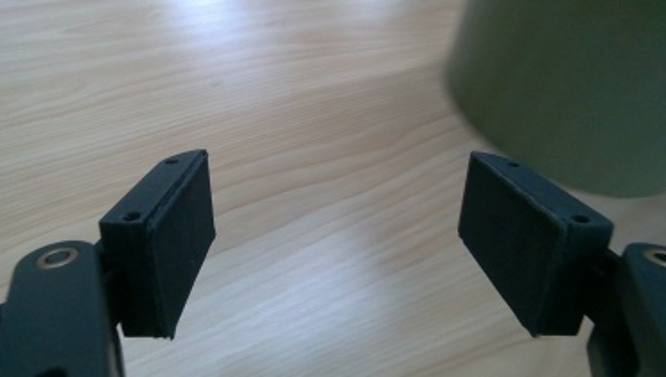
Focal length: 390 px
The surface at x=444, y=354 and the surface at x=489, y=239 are 3.3 inches apart.
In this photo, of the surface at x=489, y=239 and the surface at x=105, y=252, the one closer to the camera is the surface at x=105, y=252.
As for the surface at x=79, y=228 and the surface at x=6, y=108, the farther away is the surface at x=6, y=108.
